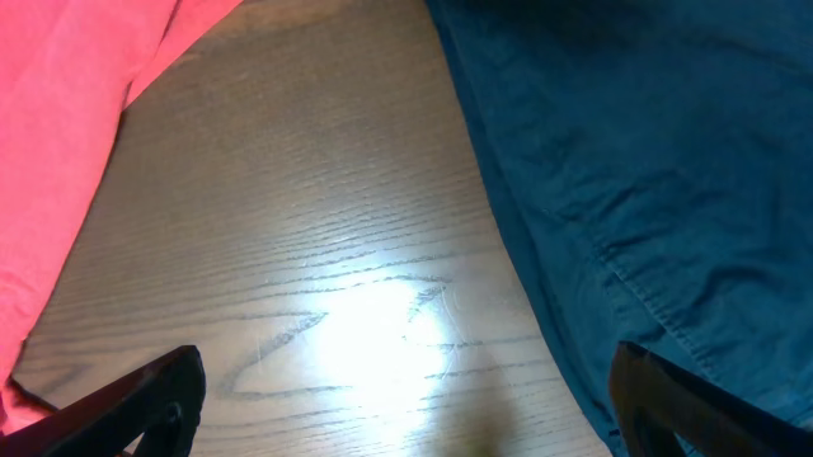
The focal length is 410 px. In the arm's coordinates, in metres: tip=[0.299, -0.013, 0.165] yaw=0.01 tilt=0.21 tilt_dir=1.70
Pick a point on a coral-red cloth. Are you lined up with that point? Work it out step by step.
Coral-red cloth: at (89, 48)
Where the gripper would land: (411, 219)
Error right in the picture: about -0.197 m
Error up in the picture: about 0.105 m
Picture right, in the arm's axes = (cos(yaw), sin(yaw)) = (cos(0.01), sin(0.01)) = (1.000, 0.010)
Picture up, in the arm's axes = (-sin(yaw), cos(yaw)) = (-0.010, 1.000)
Move = error right * picture right + error up * picture up = -0.197 * (1.000, 0.010) + 0.105 * (-0.010, 1.000) = (-0.198, 0.103) m
Target = tip + move = (0.299, -0.013) + (-0.198, 0.103) = (0.101, 0.090) m
Length of the move = sqrt((-0.198)^2 + 0.103^2) = 0.223 m
Lined up (within 0.02 m)? 0.223 >= 0.02, so no
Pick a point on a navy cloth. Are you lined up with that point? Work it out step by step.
Navy cloth: at (637, 99)
Where the gripper would land: (411, 219)
Error right in the picture: about 0.124 m
Error up in the picture: about 0.074 m
Picture right, in the arm's axes = (cos(yaw), sin(yaw)) = (cos(0.01), sin(0.01)) = (1.000, 0.010)
Picture up, in the arm's axes = (-sin(yaw), cos(yaw)) = (-0.010, 1.000)
Move = error right * picture right + error up * picture up = 0.124 * (1.000, 0.010) + 0.074 * (-0.010, 1.000) = (0.123, 0.075) m
Target = tip + move = (0.299, -0.013) + (0.123, 0.075) = (0.422, 0.062) m
Length of the move = sqrt(0.123^2 + 0.075^2) = 0.144 m
Lined up (within 0.02 m)? 0.144 >= 0.02, so no
